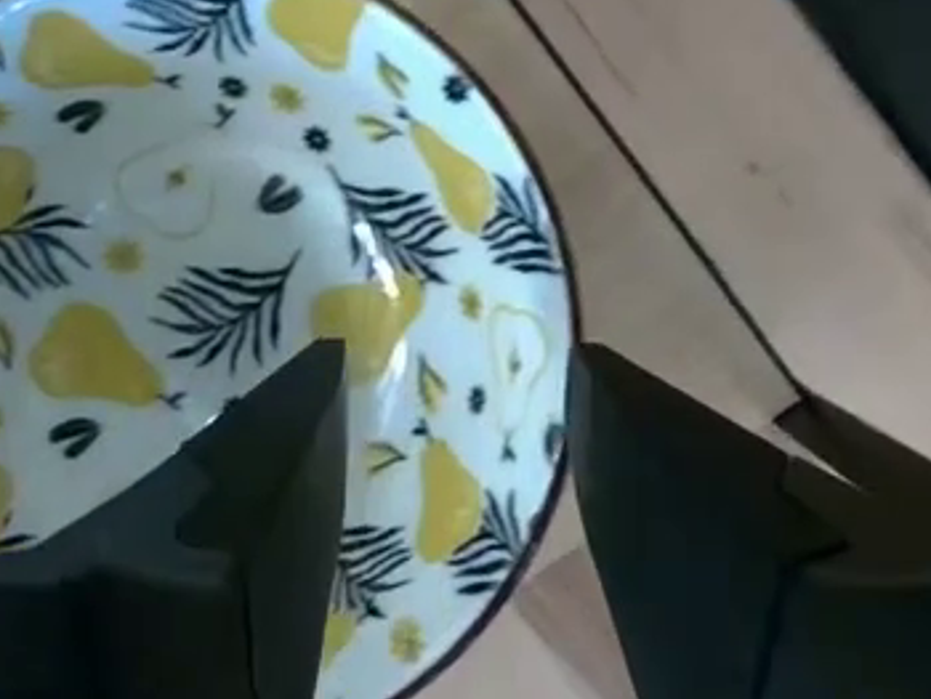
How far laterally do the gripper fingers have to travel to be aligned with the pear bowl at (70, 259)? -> 6.8 cm to the left
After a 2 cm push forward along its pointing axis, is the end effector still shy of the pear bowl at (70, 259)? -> Yes
